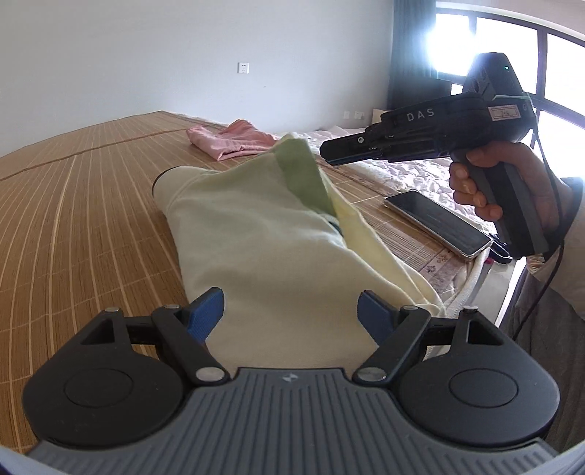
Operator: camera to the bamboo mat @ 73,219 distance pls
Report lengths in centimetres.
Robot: Approximately 29.6 cm.
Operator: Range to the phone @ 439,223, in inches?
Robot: Estimated at 13.2 in.
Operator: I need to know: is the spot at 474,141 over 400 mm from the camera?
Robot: No.
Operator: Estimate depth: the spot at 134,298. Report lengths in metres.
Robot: Estimated at 0.204 m.
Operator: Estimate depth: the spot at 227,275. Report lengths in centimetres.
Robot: I'd estimate 19.0 cm.
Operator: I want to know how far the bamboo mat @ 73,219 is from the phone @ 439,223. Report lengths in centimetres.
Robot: 51.1 cm
